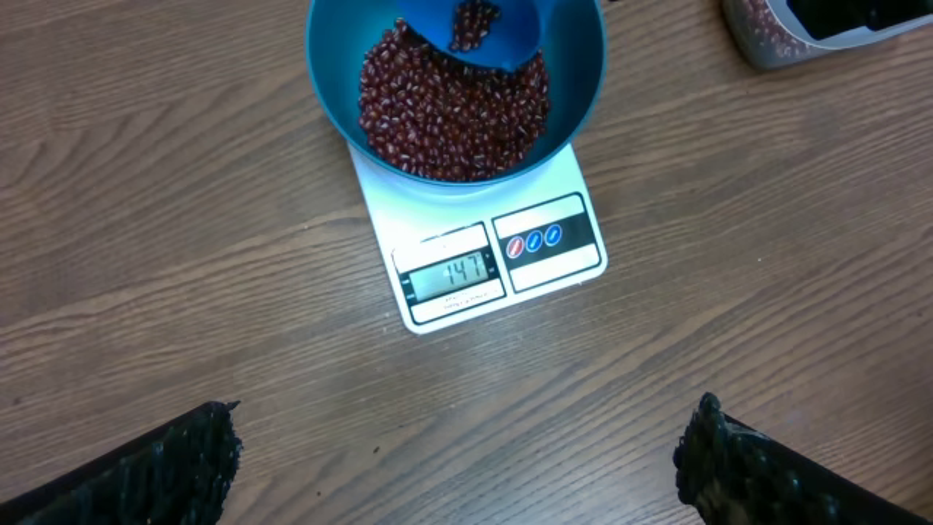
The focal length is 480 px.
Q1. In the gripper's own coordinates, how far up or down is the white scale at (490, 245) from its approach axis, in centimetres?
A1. down 6.4 centimetres

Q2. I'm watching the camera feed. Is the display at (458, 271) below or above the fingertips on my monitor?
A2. above

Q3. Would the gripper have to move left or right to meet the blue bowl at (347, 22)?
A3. left

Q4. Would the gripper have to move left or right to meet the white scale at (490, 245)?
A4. right

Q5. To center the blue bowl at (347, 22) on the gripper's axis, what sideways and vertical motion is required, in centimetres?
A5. left 7.4 centimetres / up 7.8 centimetres

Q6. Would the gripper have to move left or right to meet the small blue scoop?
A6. right

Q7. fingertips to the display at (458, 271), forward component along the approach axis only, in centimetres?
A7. 22.7 centimetres

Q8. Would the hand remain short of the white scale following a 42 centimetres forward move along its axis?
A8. no

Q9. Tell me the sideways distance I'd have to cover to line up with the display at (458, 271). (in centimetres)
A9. left 0.6 centimetres

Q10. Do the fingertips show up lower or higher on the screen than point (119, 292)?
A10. lower

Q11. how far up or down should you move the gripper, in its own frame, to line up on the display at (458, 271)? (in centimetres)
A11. down 8.0 centimetres

